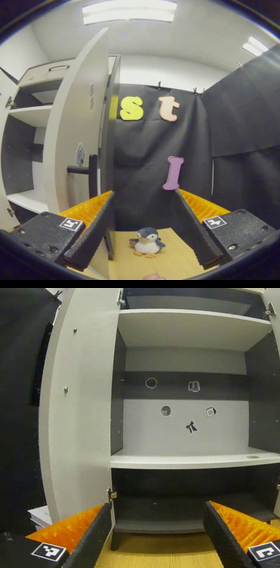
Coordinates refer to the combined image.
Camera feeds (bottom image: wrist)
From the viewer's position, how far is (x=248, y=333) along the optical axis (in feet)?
1.544

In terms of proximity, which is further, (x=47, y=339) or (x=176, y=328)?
(x=47, y=339)

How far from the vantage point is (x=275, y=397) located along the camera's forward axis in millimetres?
449

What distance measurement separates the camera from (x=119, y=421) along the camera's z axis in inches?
24.54

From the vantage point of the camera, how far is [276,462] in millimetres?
397

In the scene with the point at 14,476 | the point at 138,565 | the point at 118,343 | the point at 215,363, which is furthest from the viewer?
the point at 14,476

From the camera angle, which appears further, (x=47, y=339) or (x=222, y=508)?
(x=47, y=339)

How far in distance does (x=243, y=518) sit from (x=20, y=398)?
38.72 inches

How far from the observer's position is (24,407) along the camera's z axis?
2.717ft

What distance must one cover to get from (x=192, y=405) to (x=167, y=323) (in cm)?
33.4

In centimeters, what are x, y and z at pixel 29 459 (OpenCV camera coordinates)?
(-56.2, 18.5, 85.6)

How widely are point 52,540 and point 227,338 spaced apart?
69.9 cm

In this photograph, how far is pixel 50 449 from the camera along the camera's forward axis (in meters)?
0.190

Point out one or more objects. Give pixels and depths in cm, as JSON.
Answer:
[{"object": "white cabinet", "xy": [196, 460], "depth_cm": 45.3}]

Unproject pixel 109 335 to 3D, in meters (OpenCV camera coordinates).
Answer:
(-0.073, -0.230, 0.377)

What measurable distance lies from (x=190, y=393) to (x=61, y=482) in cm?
57.0

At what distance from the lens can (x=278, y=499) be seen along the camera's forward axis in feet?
1.302

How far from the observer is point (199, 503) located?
1.901 ft
